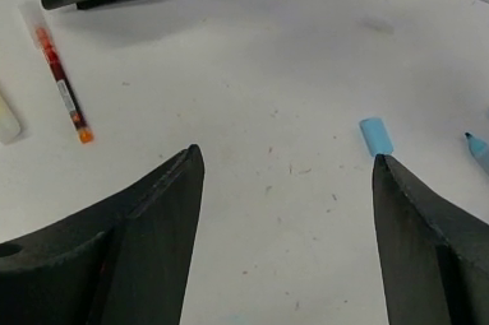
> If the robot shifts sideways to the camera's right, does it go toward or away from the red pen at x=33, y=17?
away from
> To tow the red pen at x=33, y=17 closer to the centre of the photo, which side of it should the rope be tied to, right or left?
right
